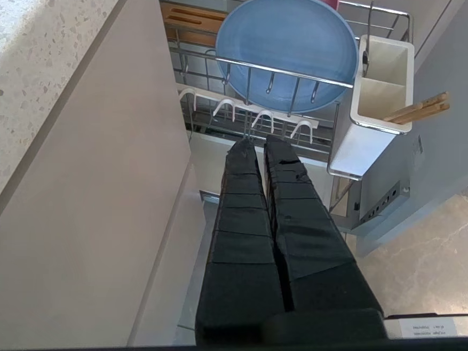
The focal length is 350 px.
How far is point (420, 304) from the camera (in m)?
0.871
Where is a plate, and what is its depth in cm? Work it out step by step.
Position in the image: (287, 47)
Endpoints: (216, 38), (357, 65)
Apparent size = sqrt((357 - 216)**2 + (65 - 38)**2) = 144 px
True size ~ 19.9 cm
Distance = focal length * true size / apparent size = 350 * 19.9 / 144 = 48.4 cm
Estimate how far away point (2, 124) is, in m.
0.146
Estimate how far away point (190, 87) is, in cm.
57.8
